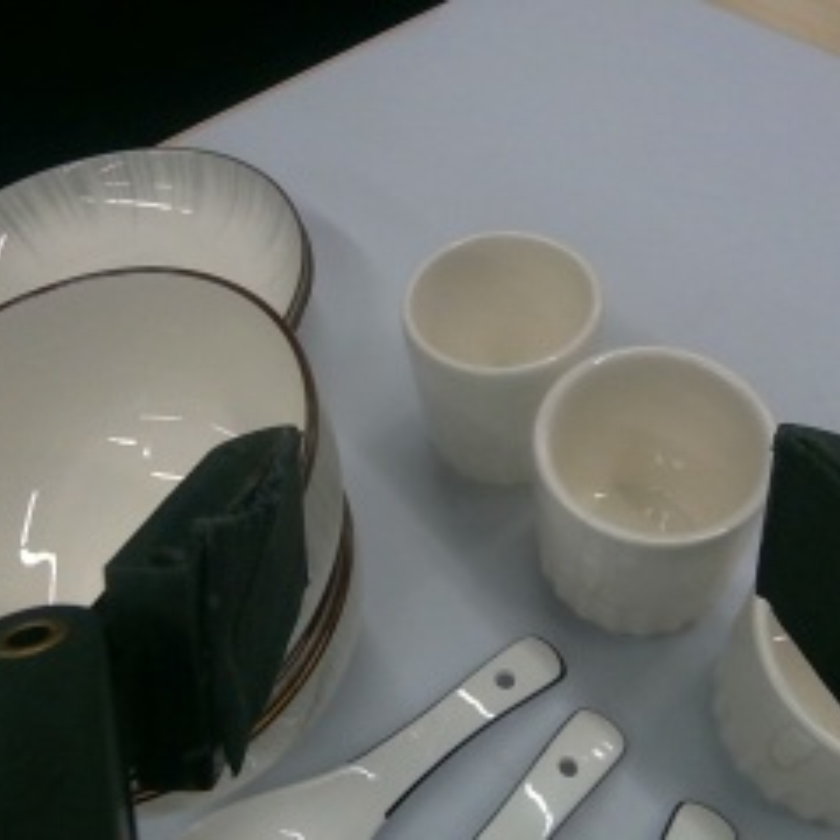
Who's farther from the camera here, the white cup seen at [796, 743] or the small cup seen at [505, 292]?

the small cup

What's the overall length of the small cup seen at [505, 292] in metres?

0.080 m

